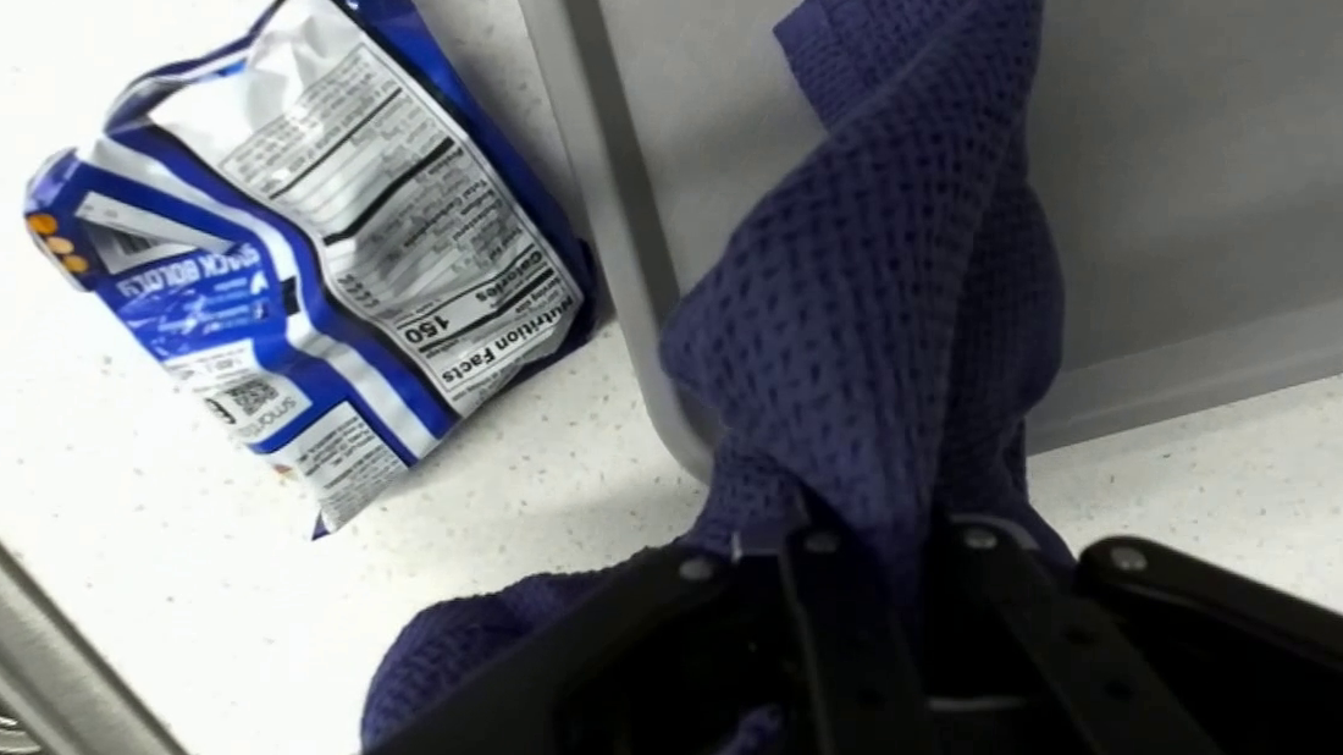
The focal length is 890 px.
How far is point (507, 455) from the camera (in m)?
0.314
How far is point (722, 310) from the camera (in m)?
0.139
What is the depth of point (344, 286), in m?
0.220
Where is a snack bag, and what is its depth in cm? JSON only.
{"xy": [351, 224], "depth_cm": 21.1}
